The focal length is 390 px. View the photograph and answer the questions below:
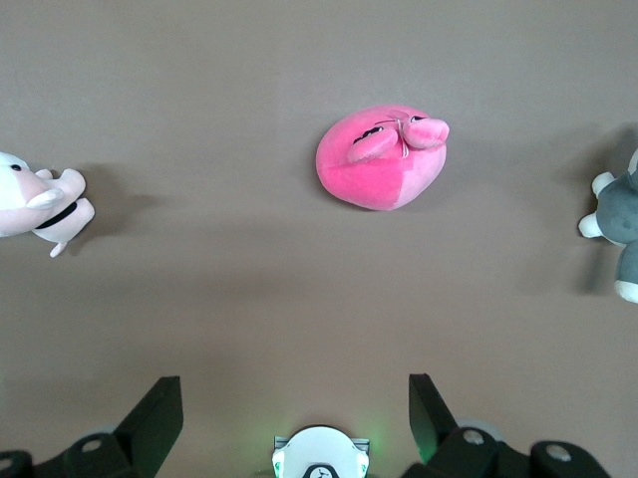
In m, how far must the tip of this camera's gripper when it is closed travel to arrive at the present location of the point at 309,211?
0.503

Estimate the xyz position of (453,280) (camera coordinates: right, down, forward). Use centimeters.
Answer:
(23.2, 7.0, 67.8)

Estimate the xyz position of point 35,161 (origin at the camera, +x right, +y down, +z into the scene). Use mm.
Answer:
(-477, -131, 636)

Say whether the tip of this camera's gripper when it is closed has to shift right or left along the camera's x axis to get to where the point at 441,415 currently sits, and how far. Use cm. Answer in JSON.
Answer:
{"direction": "right", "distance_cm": 4.7}

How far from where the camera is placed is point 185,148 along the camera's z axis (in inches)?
24.93

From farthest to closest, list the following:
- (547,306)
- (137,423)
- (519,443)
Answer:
1. (519,443)
2. (547,306)
3. (137,423)

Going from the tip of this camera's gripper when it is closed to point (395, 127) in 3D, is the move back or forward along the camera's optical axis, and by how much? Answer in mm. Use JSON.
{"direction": "forward", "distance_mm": 310}

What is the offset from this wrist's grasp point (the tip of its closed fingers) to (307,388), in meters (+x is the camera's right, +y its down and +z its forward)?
(-0.015, 0.220, 0.561)

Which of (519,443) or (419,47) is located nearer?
(419,47)

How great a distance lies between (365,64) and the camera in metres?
0.605

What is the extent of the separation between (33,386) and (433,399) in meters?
0.865

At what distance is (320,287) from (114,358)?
1.340 ft

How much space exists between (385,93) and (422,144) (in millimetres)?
188

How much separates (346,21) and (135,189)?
1.437 feet

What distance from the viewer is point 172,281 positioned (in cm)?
68.1

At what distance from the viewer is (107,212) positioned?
655mm

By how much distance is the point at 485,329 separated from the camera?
69.7 centimetres

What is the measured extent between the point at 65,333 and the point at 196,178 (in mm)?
383

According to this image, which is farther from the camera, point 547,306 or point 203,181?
point 547,306

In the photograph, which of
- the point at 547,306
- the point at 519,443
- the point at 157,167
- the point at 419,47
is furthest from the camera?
the point at 519,443

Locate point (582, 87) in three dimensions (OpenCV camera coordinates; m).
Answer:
(0.417, -0.245, 0.609)

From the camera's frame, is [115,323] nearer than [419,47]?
No

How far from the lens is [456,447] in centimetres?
10.0

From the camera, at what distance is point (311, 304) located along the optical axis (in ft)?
2.260

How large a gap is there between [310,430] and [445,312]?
34.3cm

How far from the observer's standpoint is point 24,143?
631mm

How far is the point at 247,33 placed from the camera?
596mm
